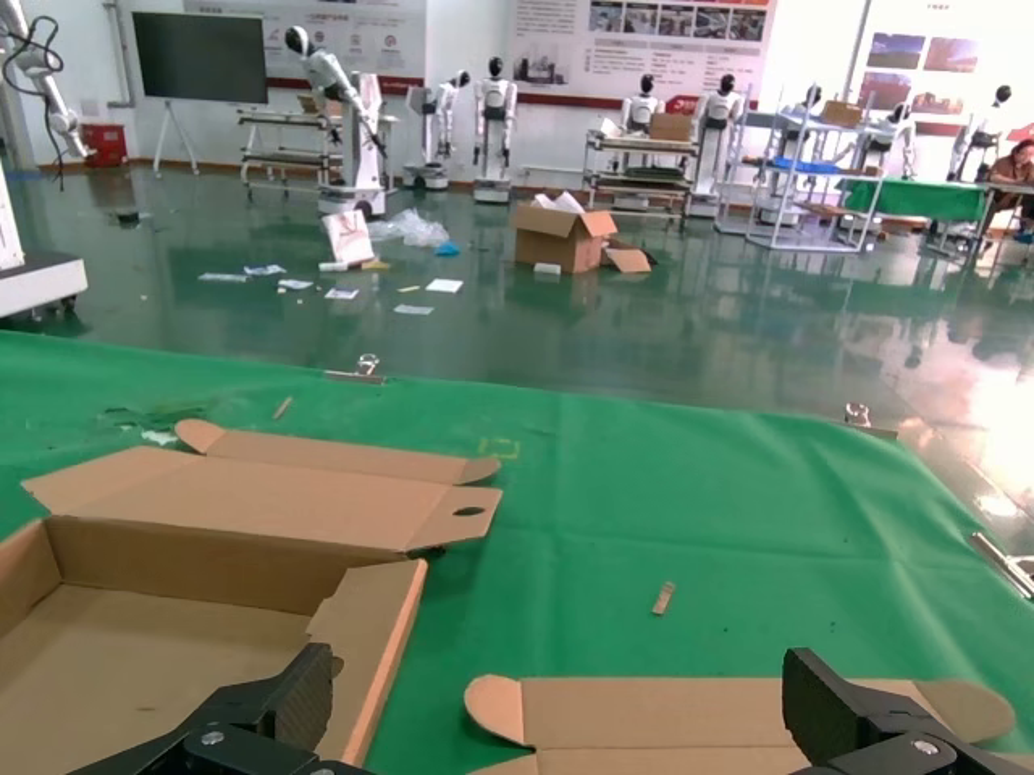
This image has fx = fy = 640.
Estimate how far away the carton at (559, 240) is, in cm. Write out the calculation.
Physical size ≈ 51.5 cm
Edges: (517, 236), (601, 244)
Size in pixels = √((601 − 517)² + (244 − 236)²) = 84 px
Depth = focal length × physical size ÷ size in pixels = 640 × 51.5 ÷ 84 = 392.4 cm
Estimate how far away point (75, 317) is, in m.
2.642
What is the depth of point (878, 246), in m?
4.705
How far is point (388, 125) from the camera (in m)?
4.527
